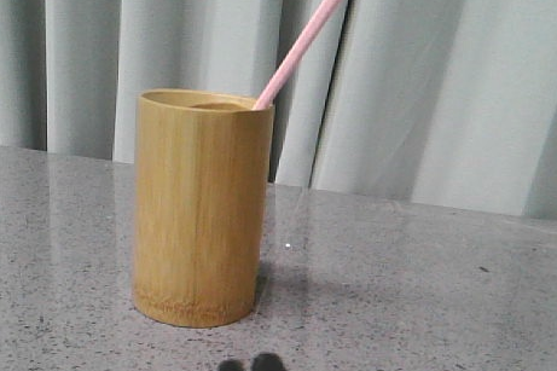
Quick check: width of the bamboo cylinder (meters)?
Answer: 0.073 m.
How long is the bamboo cylinder at its longest point (meters)?
Answer: 0.148 m.
Estimate the distance from the camera to the bamboo cylinder. (in meters)
Answer: 0.324 m.
What's the depth to the chopstick (meters)?
Answer: 0.318 m.
